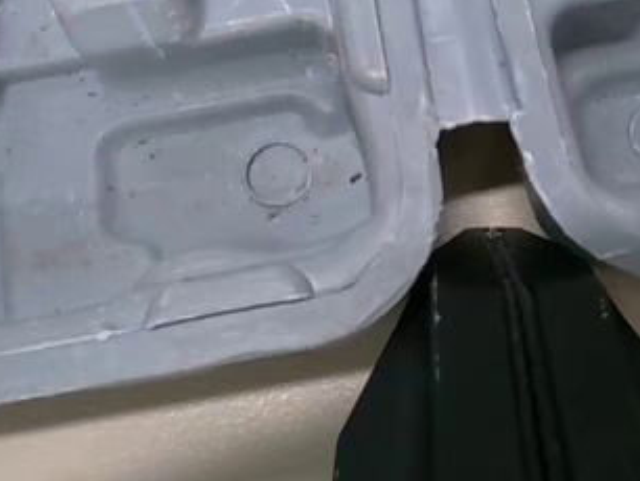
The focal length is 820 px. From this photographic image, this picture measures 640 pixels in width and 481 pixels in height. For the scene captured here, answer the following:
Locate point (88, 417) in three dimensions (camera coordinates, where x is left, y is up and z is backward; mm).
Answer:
(29, -22, -110)

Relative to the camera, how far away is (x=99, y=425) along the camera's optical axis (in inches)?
4.32

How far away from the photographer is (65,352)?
0.085 metres

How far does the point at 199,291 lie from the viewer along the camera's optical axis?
8.4 cm

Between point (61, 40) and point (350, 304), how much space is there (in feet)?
0.182

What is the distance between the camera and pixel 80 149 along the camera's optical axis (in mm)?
110

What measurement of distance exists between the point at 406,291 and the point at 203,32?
1.69 inches

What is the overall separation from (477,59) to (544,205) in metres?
0.018

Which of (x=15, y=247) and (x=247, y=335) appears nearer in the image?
(x=247, y=335)

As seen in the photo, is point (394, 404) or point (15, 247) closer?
point (394, 404)

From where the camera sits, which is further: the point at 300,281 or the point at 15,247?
the point at 15,247

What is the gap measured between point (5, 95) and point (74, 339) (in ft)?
0.140

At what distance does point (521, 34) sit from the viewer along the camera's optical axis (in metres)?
0.086

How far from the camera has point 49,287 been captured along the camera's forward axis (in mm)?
107

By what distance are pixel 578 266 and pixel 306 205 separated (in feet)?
0.122

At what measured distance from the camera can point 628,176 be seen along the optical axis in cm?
9.8

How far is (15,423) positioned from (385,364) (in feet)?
0.191

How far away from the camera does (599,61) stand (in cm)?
10.0

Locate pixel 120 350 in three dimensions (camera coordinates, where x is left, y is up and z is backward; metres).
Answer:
(0.019, -0.011, -0.084)

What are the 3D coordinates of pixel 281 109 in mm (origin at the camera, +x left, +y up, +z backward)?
(5, 17, -107)

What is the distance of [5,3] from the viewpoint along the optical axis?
0.110 m
